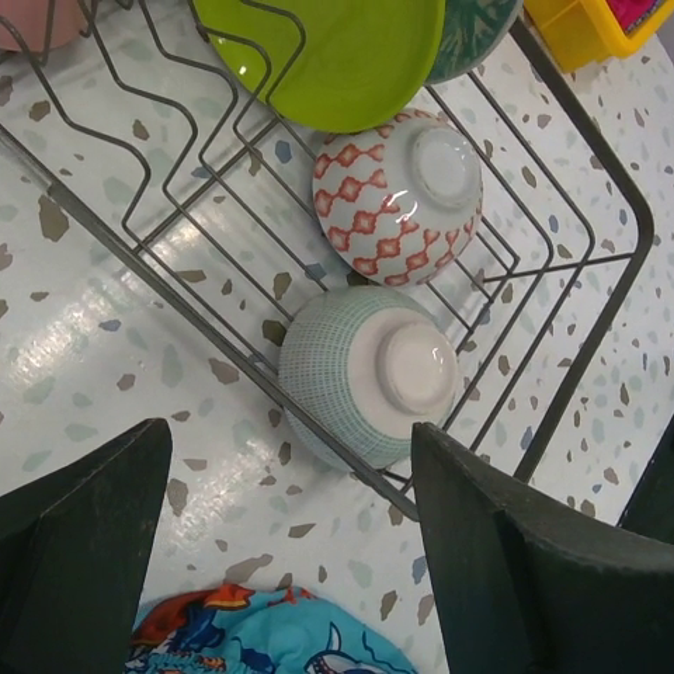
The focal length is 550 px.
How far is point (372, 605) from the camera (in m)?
0.349
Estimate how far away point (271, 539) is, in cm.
32.4
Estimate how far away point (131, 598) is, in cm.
11.7
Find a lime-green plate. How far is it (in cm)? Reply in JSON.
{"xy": [325, 56], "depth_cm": 29.5}
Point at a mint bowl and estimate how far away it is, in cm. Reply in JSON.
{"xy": [367, 372], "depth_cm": 28.1}
